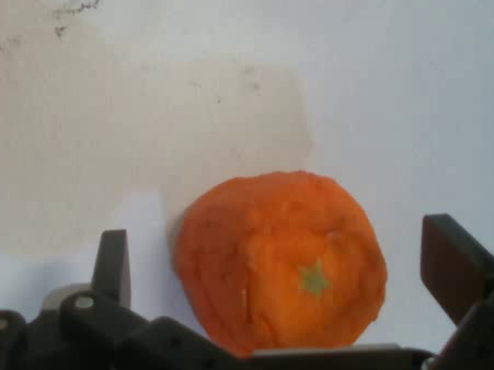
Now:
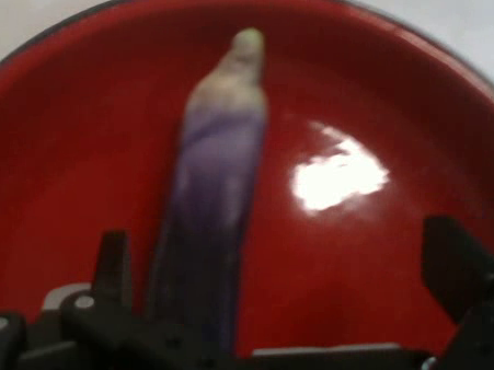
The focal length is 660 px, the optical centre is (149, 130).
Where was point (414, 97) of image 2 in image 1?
out of view
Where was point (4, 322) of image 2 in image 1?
on the gripper
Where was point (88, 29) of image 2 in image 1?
out of view
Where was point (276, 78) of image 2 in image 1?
out of view
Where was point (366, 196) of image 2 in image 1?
out of view
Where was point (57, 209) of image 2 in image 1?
out of view
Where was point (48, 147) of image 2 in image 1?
out of view
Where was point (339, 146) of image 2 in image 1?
out of view
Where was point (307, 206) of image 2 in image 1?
out of view
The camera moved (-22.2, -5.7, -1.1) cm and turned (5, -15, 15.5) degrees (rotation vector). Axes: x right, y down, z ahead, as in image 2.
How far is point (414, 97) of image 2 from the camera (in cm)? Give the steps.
Match in image 1: out of view, so can't triangulate
Depth ≈ 24.4 cm
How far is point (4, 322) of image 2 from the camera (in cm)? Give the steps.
Match in image 1: it moves with the camera, so can't triangulate
Depth ≈ 12.0 cm
